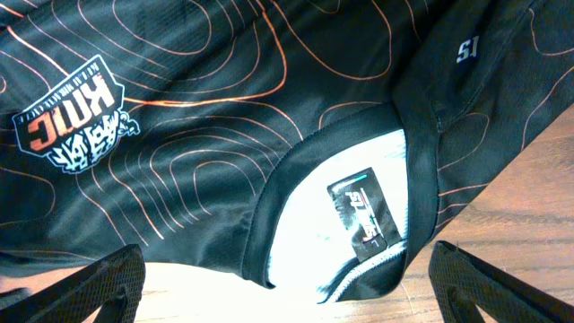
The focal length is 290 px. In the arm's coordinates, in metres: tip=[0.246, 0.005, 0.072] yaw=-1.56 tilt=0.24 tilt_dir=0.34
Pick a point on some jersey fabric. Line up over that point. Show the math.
Jersey fabric: at (182, 103)
Where the gripper would land: (296, 190)
Error right in the picture: about -0.068 m
Error up in the picture: about 0.052 m
Picture right, in the arm's axes = (cos(yaw), sin(yaw)) = (cos(-1.56), sin(-1.56)) = (0.011, -1.000)
Picture up, in the arm's axes = (-sin(yaw), cos(yaw)) = (1.000, 0.011)
Move = error right * picture right + error up * picture up = -0.068 * (0.011, -1.000) + 0.052 * (1.000, 0.011) = (0.051, 0.069) m
New position = tip + move = (0.246, 0.005) + (0.051, 0.069) = (0.297, 0.074) m
Distance to move = sqrt(0.051^2 + 0.069^2) = 0.086 m
Lined up before the move (within 0.02 m)? 0.086 >= 0.02, so no
